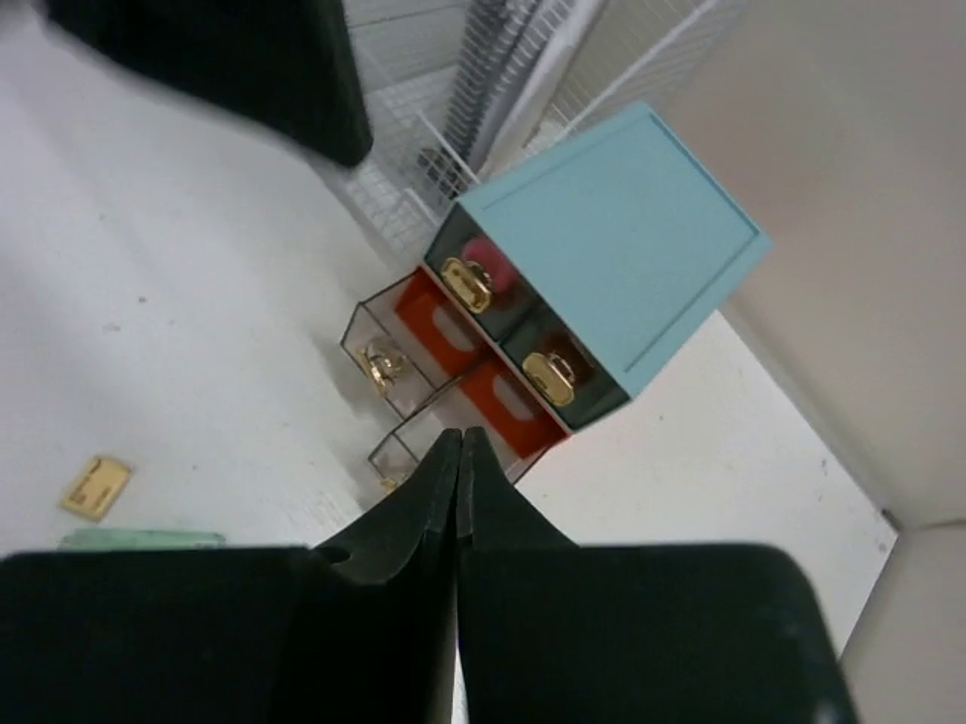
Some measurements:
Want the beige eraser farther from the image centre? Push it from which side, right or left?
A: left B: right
B
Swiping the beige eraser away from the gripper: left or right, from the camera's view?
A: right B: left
B
